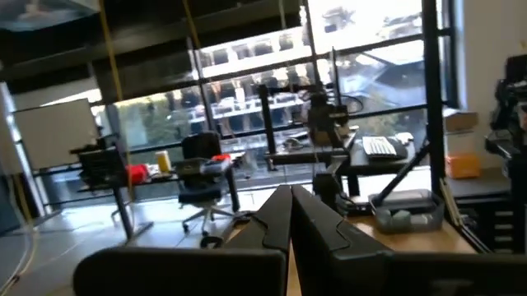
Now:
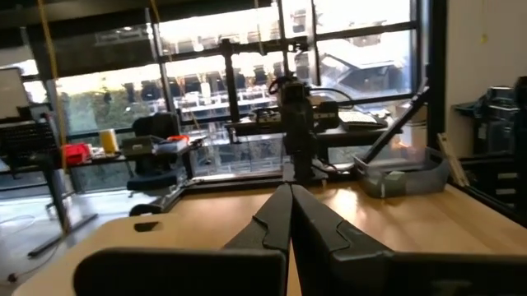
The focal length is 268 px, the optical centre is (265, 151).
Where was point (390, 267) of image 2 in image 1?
on the gripper
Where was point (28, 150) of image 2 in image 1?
[103, 172]
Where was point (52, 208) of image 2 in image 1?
[116, 215]
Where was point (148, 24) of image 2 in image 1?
[190, 51]
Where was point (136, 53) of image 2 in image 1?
[180, 74]
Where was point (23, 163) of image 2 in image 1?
[99, 182]
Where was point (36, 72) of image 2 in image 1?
[100, 98]
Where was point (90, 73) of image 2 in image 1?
[142, 97]
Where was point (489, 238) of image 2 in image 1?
hidden
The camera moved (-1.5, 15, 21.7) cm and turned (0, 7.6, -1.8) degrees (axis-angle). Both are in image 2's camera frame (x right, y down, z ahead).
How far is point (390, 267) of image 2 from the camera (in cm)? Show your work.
Match in image 1: it moves with the camera, so can't triangulate
Estimated depth ≈ 3.6 cm
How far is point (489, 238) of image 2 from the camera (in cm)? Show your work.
Match in image 1: hidden, so can't triangulate
Estimated depth ≈ 43.1 cm
